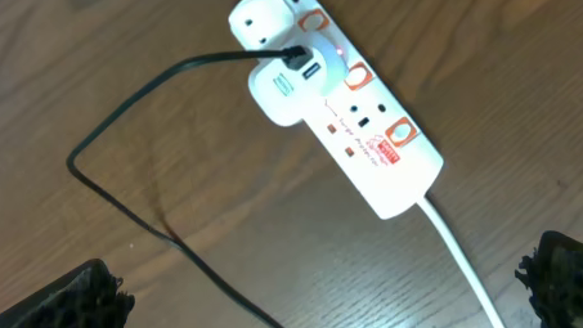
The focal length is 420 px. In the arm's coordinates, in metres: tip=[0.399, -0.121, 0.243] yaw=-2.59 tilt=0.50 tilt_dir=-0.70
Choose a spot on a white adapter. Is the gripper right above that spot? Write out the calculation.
White adapter: at (328, 93)
Going straight down, the gripper lands at: (361, 188)
Offset right in the image ≈ -0.022 m
Offset up in the image ≈ 0.070 m
Image right, in the arm's axes = (cos(yaw), sin(yaw)) = (cos(-2.59), sin(-2.59)) = (-0.852, -0.524)
Image up, in the arm's axes = (-sin(yaw), cos(yaw)) = (0.524, -0.852)
Move = offset right * image right + offset up * image up = -0.022 * (-0.852, -0.524) + 0.070 * (0.524, -0.852) = (0.055, -0.048) m
Goal = tip + move = (0.399, -0.121) + (0.055, -0.048) = (0.454, -0.169) m
Distance to move = sqrt(0.055^2 + (-0.048)^2) = 0.073 m
Lined up (within 0.02 m)? 0.073 >= 0.02, so no
